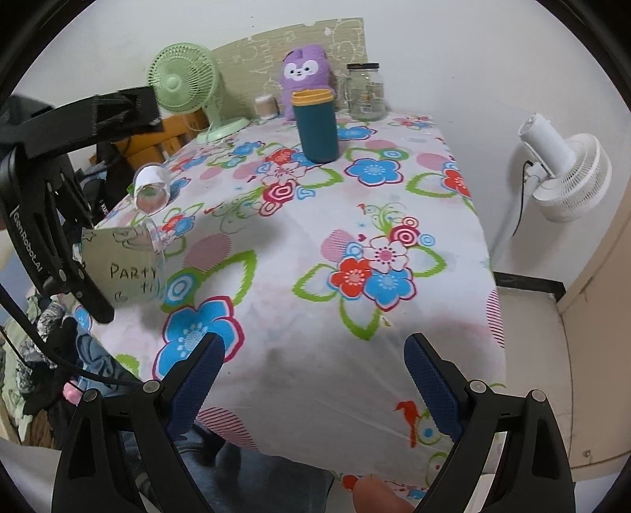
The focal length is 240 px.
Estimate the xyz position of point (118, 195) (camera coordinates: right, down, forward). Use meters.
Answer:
(-0.911, -0.342, 0.821)

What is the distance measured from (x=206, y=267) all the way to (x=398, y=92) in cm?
63.9

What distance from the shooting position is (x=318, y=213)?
256 mm

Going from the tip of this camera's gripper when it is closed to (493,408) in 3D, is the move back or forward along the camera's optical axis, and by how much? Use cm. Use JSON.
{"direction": "back", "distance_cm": 7.7}

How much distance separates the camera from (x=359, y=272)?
19.7 centimetres

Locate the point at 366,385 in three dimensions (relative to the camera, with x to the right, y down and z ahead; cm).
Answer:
(3.3, 7.3, 13.8)

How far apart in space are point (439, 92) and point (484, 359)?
0.662m

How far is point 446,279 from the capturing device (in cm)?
17.7

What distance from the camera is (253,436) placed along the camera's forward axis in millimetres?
125

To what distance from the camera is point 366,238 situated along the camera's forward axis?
22.1 cm

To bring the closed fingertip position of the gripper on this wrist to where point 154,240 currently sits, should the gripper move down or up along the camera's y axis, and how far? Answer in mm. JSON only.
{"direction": "up", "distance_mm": 59}

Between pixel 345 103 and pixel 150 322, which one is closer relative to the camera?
pixel 150 322

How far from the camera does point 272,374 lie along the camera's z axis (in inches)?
5.98

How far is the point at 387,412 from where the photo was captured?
0.124 m

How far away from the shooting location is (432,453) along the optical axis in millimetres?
100

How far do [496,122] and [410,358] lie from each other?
0.741 metres

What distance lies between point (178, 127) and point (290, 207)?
0.772 metres

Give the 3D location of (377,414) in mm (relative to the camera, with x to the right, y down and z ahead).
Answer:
(39, 87, 124)

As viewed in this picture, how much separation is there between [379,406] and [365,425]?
0.047 feet

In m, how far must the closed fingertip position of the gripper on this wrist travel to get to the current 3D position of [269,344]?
0.054

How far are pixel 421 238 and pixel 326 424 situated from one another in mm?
177

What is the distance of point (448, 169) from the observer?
0.953 feet

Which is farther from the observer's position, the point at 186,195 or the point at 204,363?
the point at 186,195

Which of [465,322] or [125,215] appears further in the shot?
[125,215]

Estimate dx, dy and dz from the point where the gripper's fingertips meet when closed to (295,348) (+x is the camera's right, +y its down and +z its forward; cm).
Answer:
(-1.4, 1.9, 3.3)

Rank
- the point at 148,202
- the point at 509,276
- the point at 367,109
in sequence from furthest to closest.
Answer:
the point at 509,276, the point at 367,109, the point at 148,202

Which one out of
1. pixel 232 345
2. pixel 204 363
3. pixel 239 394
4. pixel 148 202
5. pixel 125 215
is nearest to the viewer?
pixel 204 363
